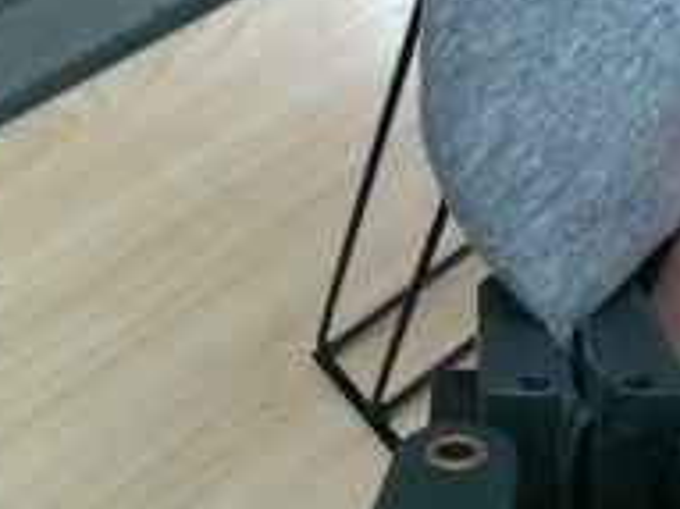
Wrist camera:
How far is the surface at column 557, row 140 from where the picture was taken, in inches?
3 inches, roughly.
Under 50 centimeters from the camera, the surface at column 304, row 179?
Yes
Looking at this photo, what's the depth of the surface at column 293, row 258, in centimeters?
Its depth is about 29 centimeters.
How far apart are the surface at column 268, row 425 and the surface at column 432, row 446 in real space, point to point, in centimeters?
The distance is about 19 centimeters.
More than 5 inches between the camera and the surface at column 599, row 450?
No
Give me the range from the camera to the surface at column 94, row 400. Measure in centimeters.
The camera is 27 centimeters from the surface at column 94, row 400.
